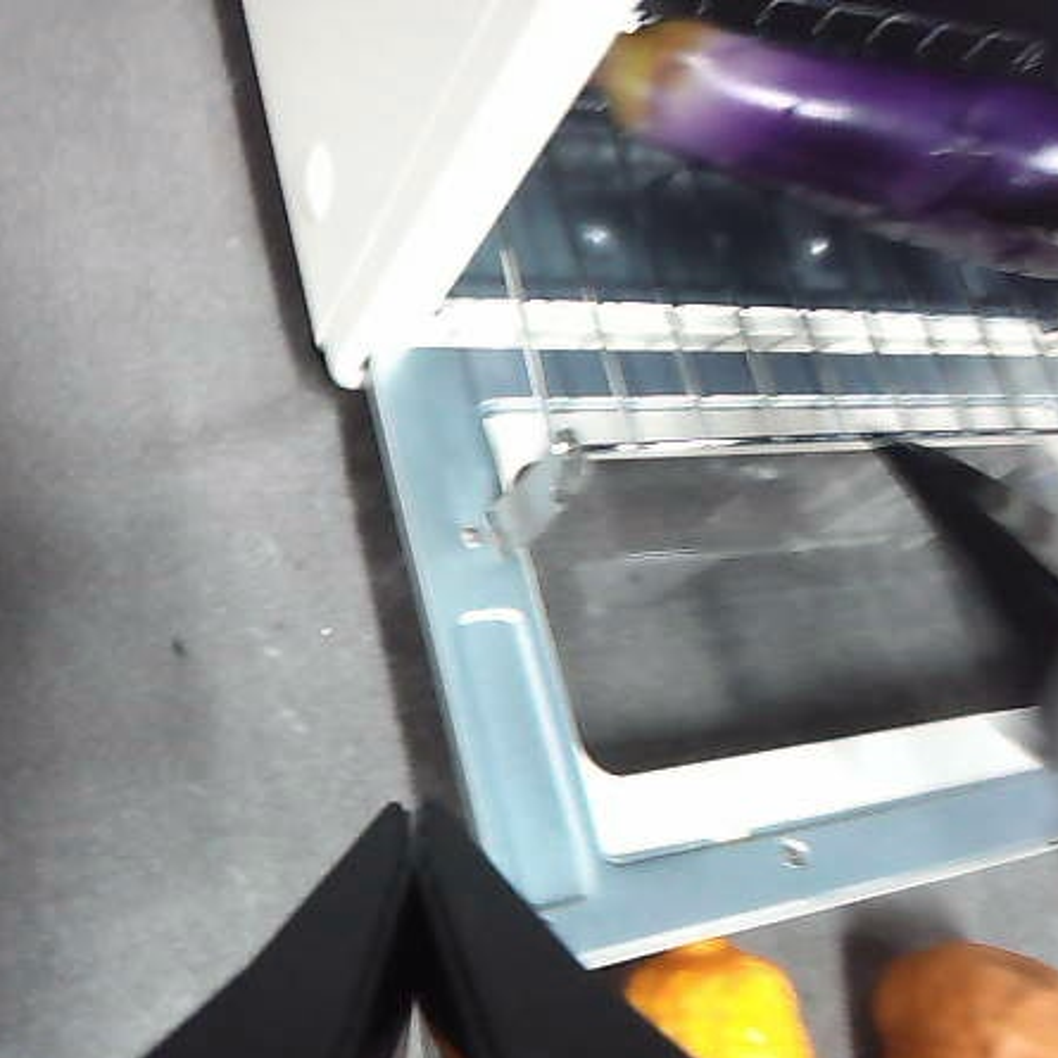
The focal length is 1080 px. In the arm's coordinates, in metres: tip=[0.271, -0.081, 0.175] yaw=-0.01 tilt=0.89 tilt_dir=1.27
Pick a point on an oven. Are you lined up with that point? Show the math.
Oven: at (398, 143)
Spot straight below the gripper: (196, 994)
Error right in the image ~ 0.012 m
Error up in the image ~ 0.168 m
Image right, in the arm's axes = (cos(yaw), sin(yaw)) = (cos(-0.01), sin(-0.01)) = (1.000, -0.010)
Image up, in the arm's axes = (-sin(yaw), cos(yaw)) = (0.010, 1.000)
Move = error right * image right + error up * image up = 0.012 * (1.000, -0.010) + 0.168 * (0.010, 1.000) = (0.014, 0.168) m
Target = tip + move = (0.271, -0.081) + (0.014, 0.168) = (0.285, 0.087) m
Length of the move = sqrt(0.014**2 + 0.168**2) = 0.169 m
Lined up (within 0.02 m)? 0.169 >= 0.02, so no
